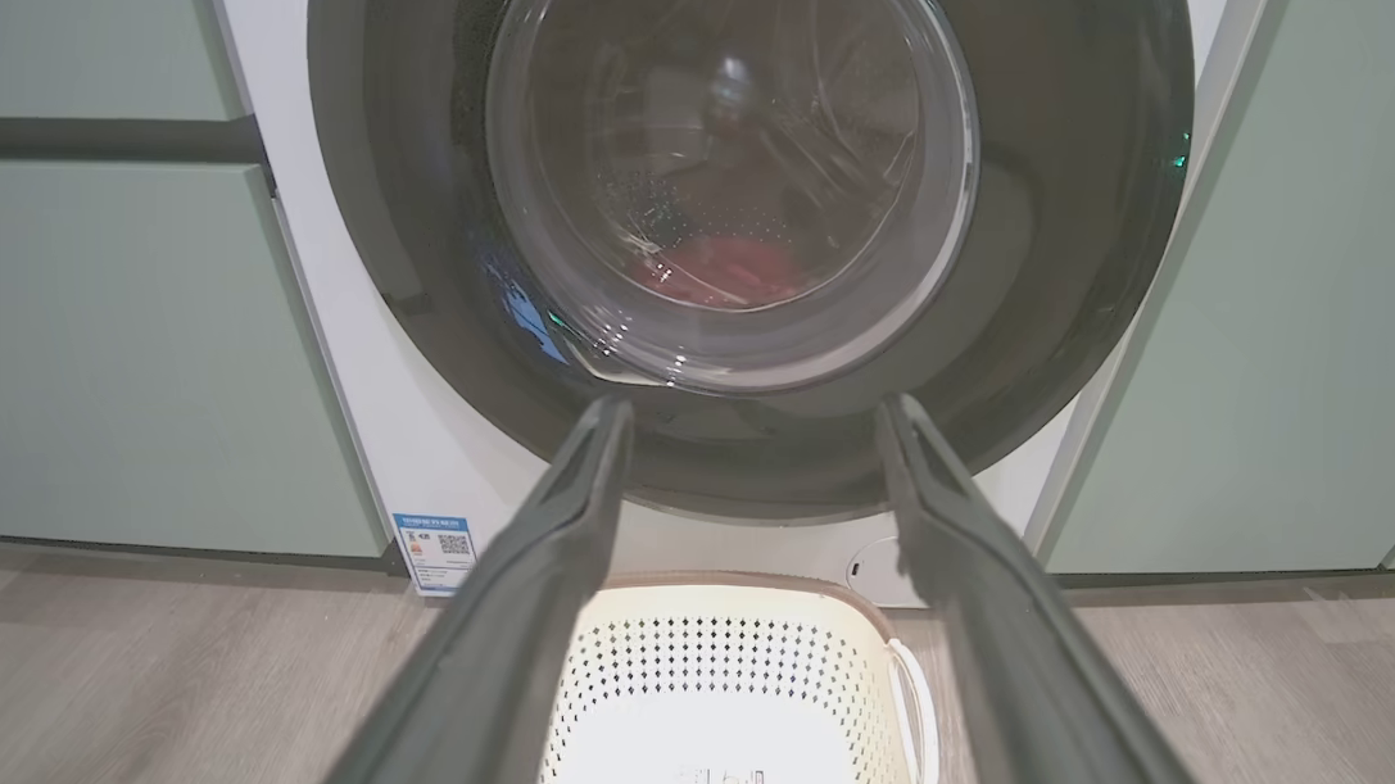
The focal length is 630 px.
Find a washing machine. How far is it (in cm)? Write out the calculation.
Pixel: (732, 153)
Endpoints: (291, 250), (1163, 250)
Size in the image = 1163 - 291 = 872 px
Actual size: about 56.3 cm
Distance = focal length * actual size / size in the image = 630 * 56.3 / 872 = 40.7 cm
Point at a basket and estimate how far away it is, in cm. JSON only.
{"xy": [732, 714], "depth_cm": 57.8}
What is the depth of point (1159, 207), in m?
0.326
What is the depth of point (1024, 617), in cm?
6.5
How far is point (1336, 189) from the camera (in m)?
0.434
